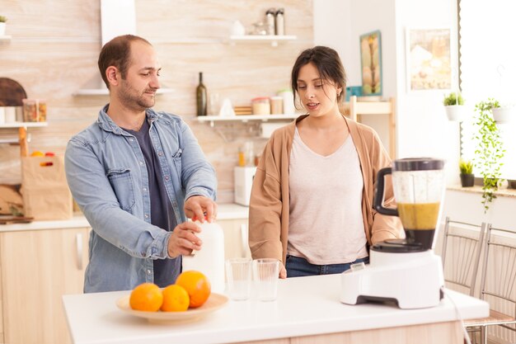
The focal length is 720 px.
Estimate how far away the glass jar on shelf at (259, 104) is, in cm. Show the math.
Edge pixels: (251, 106), (270, 106)
True span ≈ 12.7 cm
Apparent span = 270 − 251 = 19 px
Depth = focal length × true span / apparent span = 720 × 12.7 / 19 = 481.3 cm
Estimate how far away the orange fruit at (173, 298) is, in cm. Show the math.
Edge pixels: (162, 298), (189, 298)
True span ≈ 6.4 cm
Apparent span = 189 − 162 = 27 px
Depth = focal length × true span / apparent span = 720 × 6.4 / 27 = 170.7 cm
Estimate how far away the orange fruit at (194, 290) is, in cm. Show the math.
Edge pixels: (183, 271), (203, 305)
True span ≈ 9.5 cm
Apparent span = √((203 − 183)² + (305 − 271)²) = 39 px
Depth = focal length × true span / apparent span = 720 × 9.5 / 39 = 175.4 cm
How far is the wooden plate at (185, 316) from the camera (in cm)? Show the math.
Edge pixels: (116, 304), (228, 300)
True span ≈ 26.8 cm
Apparent span = √((228 − 116)² + (304 − 300)²) = 112 px
Depth = focal length × true span / apparent span = 720 × 26.8 / 112 = 172.3 cm
